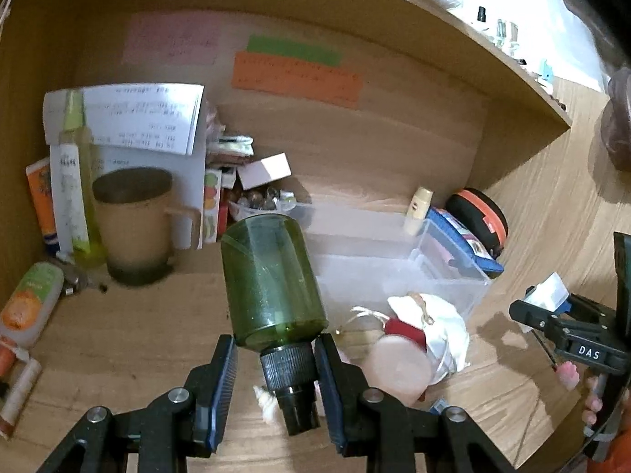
Q1. Would the green bottle at (276, 307) need a longer hook than the white drawstring pouch to pull it in to the camera?
(a) no
(b) yes
A1. a

Q2. Cutting a taut straight cable from the camera to each object, which object, the green bottle at (276, 307) or the tan mug, gets the longer cable?
(a) the green bottle
(b) the tan mug
A2. b

Q3. If I poke the right side of the green bottle at (276, 307), as seen in the image, does it move closer to the tan mug?
(a) no
(b) yes
A3. b

Q4. After rotating the image 360 degrees, does the tan mug appear to the left of the white drawstring pouch?
(a) yes
(b) no
A4. a

Q5. Which direction, left or right as seen in the image, should the white drawstring pouch be nudged to get it farther from the green bottle at (276, 307)?
(a) left
(b) right
A5. b

